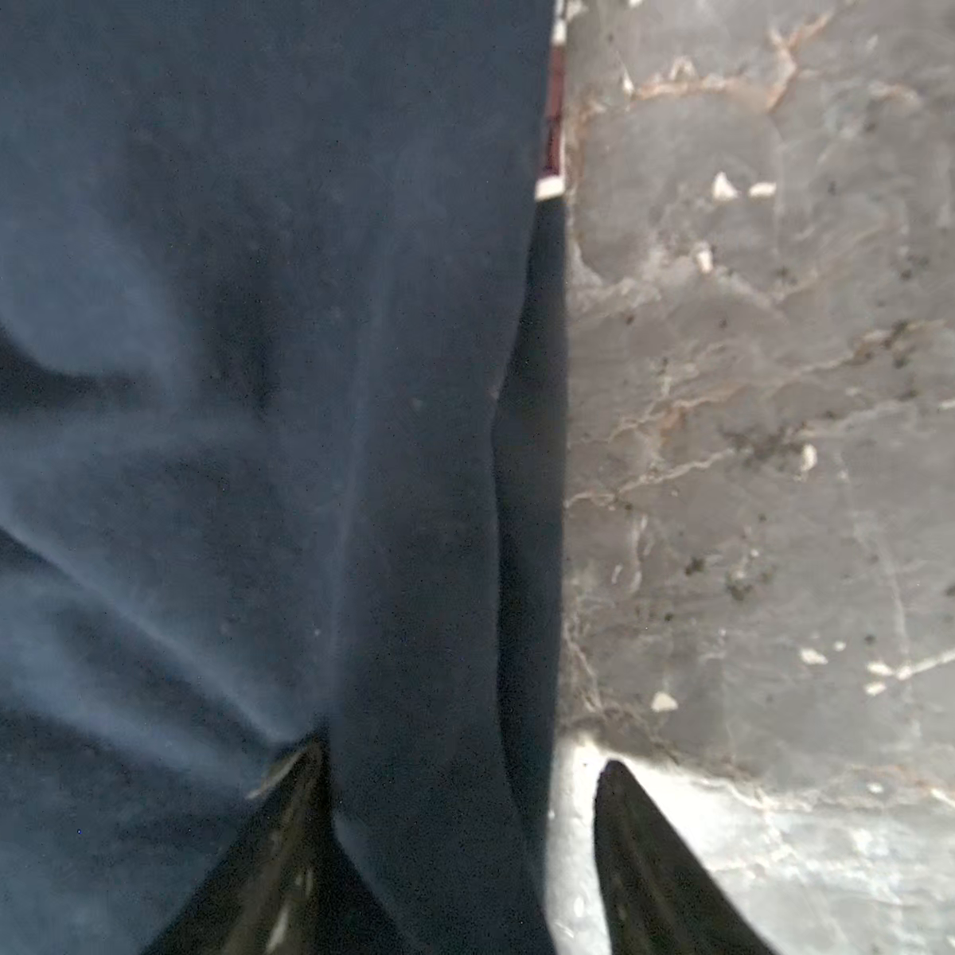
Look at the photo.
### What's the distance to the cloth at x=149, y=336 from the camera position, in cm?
around 8.0cm

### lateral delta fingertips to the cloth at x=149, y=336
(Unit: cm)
left: 4.6cm

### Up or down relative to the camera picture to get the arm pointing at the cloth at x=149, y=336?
up

